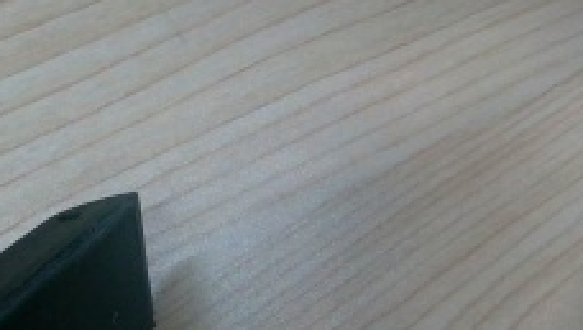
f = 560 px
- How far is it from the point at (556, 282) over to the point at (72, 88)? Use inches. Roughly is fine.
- Around 4 in, point to point.
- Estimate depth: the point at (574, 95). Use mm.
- Roughly 112 mm from the viewpoint.
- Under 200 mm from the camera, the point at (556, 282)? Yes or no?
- Yes.
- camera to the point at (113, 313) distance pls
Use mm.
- The depth is 80 mm.
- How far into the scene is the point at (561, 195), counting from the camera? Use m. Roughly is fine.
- 0.10 m.
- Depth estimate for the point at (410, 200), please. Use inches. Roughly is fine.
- It's roughly 4 in from the lens.
